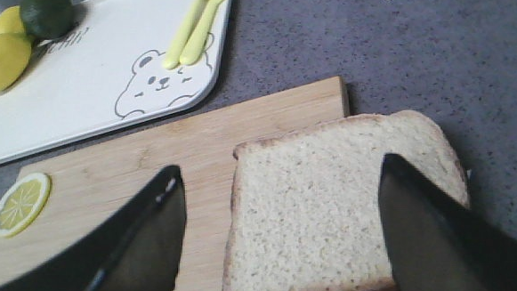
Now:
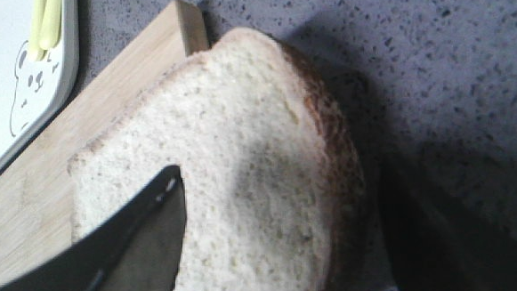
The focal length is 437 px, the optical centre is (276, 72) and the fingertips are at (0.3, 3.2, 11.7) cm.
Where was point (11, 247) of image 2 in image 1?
[114, 196]
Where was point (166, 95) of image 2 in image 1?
[343, 130]
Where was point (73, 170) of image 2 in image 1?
[240, 153]
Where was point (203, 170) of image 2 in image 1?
[369, 180]
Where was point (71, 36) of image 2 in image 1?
[218, 65]
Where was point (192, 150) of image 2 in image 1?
[362, 167]
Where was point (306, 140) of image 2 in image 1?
[453, 182]
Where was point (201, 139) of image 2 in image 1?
[370, 162]
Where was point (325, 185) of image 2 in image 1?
[462, 207]
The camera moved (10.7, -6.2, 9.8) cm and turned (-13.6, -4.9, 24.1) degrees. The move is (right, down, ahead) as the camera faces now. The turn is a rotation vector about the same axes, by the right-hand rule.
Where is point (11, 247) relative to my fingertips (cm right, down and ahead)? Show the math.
Match in image 1: (114, 196)
Lens distortion: small
Without the rotation = (114, 196) rotated by (13.6, 4.9, -24.1) degrees = (200, 134)
Shift in x = 200 − 11 = 189 px
Pixels from centre = 200 − 276 = -76 px
Depth = (focal length × move right − pixels from centre × move ahead) / shift = (437 × 10.7 − (-76) × 9.8) / 189 = (4675.9 − (-744.8)) / 189 = 5420.7 / 189 = 28.7 cm
Right of the camera = (x − centre x) × depth / focal length = (11 − 276) × 28.7 / 437 = -17.4 cm
Down from the camera = (y − centre y) × depth / focal length = (247 − 72) × 28.7 / 437 = 11.5 cm
From the fingertips = (right, down, depth) − fingertips = (-17.4, 11.5, 28.7) − (0.3, 3.2, 11.7) = (-17.7, 8.3, 17.0) cm
Is that point where the fingertips would close? no
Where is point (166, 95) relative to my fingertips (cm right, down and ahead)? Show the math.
Match in image 1: (343, 130)
Lens distortion: small
Without the rotation = (343, 130) rotated by (13.6, 4.9, -24.1) degrees = (378, -12)
Shift in x = 378 − 166 = 212 px
Pixels from centre = 378 − 276 = 102 px
Depth = (focal length × move right − pixels from centre × move ahead) / shift = (437 × 10.7 − 102 × 9.8) / 212 = (4675.9 − 999.6) / 212 = 3676.3 / 212 = 17.3 cm
Right of the camera = (x − centre x) × depth / focal length = (166 − 276) × 17.3 / 437 = -4.4 cm
Down from the camera = (y − centre y) × depth / focal length = (95 − 72) × 17.3 / 437 = 0.9 cm
From the fingertips = (right, down, depth) − fingertips = (-4.4, 0.9, 17.3) − (0.3, 3.2, 11.7) = (-4.7, -2.3, 5.6) cm
Is that point where the fingertips would close? no
